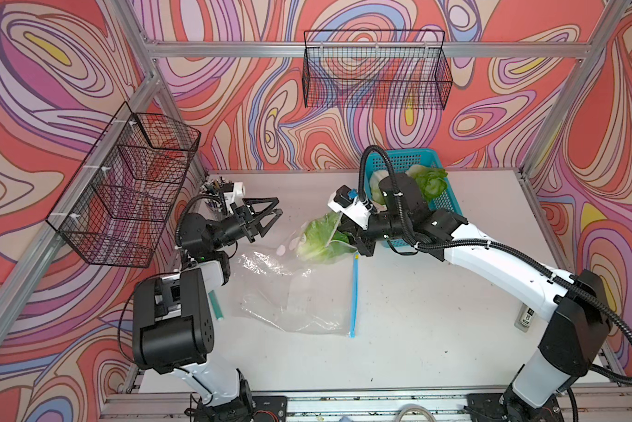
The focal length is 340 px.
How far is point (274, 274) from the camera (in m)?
0.954
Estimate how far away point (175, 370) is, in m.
0.497
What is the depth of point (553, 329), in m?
0.455
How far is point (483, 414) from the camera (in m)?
0.740
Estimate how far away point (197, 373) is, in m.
0.523
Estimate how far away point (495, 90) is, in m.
1.034
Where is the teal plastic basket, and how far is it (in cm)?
(447, 201), 103.1 cm
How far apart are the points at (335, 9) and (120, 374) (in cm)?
104.5
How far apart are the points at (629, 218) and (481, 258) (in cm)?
54.0
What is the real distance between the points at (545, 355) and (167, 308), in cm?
57.3
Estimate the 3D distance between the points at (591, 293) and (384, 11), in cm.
77.1
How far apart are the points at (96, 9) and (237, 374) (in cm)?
85.5
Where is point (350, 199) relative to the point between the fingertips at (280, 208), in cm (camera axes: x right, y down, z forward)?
16.6, -2.0, -16.7
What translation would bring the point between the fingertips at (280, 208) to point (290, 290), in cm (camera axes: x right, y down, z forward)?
0.4, 22.4, 11.8
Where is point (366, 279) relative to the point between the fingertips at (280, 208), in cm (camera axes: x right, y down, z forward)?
21.2, 20.0, 14.1
